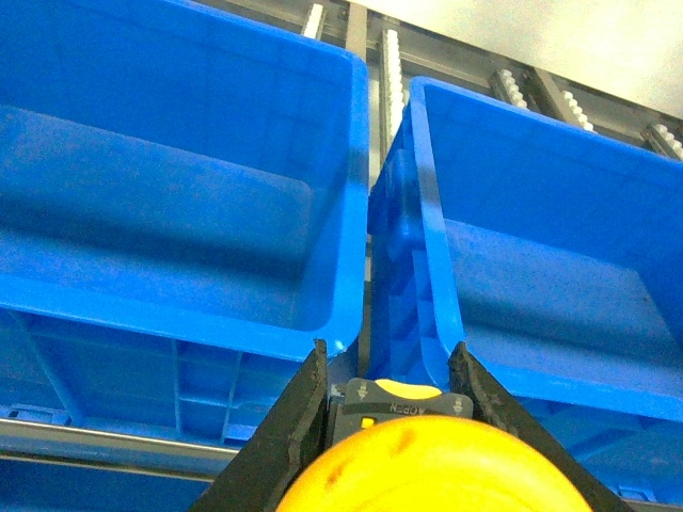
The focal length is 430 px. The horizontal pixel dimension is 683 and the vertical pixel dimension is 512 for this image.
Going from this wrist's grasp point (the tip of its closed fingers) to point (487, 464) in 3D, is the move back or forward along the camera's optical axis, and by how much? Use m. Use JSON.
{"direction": "back", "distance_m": 0.032}

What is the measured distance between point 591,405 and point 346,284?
0.463 feet

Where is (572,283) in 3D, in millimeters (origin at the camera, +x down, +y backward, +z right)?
(18, -544, 283)

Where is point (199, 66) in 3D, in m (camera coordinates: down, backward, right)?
(-0.190, -0.400, -0.141)

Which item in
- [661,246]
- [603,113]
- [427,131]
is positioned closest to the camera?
[427,131]

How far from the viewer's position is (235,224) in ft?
1.436

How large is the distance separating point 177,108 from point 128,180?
8.9 centimetres

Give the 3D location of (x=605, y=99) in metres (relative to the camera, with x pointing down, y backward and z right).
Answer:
(-0.401, -1.009, 0.606)

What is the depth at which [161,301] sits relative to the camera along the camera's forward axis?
36.7 cm

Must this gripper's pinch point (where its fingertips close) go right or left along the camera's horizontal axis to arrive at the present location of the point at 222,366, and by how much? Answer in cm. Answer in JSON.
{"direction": "left", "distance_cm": 7.0}

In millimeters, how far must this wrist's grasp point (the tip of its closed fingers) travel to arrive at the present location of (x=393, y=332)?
210

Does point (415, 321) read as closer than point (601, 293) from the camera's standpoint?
Yes

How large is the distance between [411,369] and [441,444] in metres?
0.208

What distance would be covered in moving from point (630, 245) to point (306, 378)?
0.619 meters

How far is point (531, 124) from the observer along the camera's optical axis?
44.0 cm

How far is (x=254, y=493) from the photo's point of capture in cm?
6.0

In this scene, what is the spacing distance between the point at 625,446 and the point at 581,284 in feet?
0.995

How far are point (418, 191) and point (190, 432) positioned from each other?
0.224 m

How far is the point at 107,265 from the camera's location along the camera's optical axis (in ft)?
1.227

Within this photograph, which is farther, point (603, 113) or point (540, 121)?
point (603, 113)

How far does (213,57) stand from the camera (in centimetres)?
39.4

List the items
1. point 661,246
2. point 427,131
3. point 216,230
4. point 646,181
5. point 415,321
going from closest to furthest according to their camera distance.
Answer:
point 415,321 → point 427,131 → point 216,230 → point 646,181 → point 661,246

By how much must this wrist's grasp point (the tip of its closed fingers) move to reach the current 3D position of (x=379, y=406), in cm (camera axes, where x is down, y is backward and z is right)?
(0.5, 1.3, -0.3)

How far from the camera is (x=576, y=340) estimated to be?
0.490 meters

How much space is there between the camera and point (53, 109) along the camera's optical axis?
17.51 inches

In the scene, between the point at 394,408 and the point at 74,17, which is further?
the point at 74,17

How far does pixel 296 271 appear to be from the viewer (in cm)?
42.3
